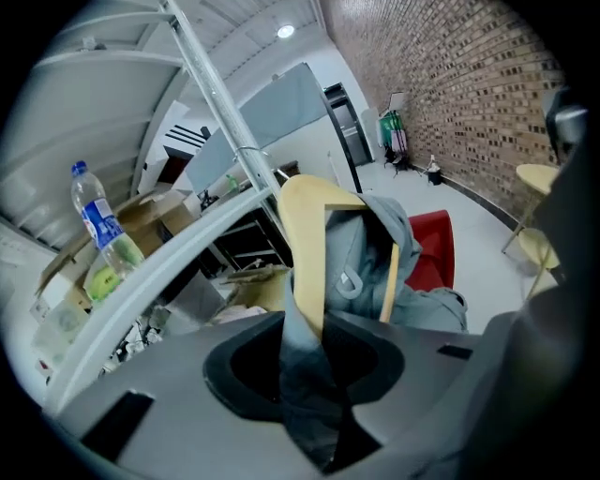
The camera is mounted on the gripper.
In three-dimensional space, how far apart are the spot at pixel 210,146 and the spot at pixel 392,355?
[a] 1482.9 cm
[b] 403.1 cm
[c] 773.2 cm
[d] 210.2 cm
d

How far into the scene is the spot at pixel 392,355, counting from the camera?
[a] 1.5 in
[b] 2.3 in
a

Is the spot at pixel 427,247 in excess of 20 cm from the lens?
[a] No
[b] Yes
b

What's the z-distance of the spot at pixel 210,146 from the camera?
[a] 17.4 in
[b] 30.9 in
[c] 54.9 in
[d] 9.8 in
c

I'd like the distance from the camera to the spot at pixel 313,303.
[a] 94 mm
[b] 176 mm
a

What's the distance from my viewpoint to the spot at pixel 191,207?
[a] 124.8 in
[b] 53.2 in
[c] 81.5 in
c

